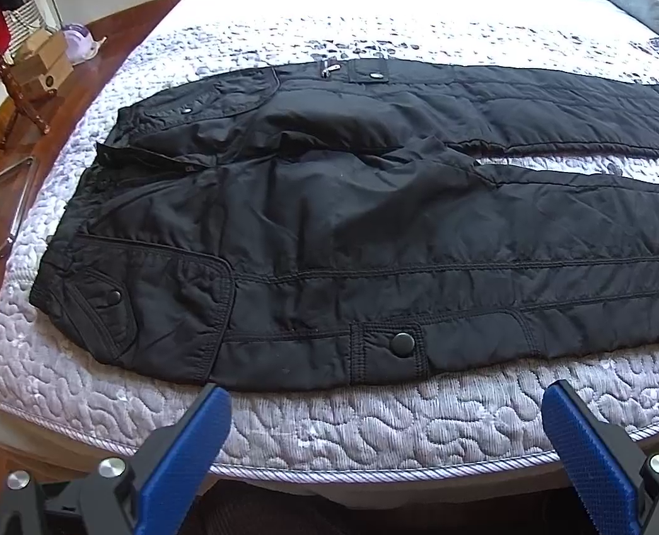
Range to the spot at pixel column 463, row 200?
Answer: ~13.8 inches
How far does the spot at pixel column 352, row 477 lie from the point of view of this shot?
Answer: ~10.2 inches
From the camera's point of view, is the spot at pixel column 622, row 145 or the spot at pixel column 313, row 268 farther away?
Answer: the spot at pixel column 622, row 145
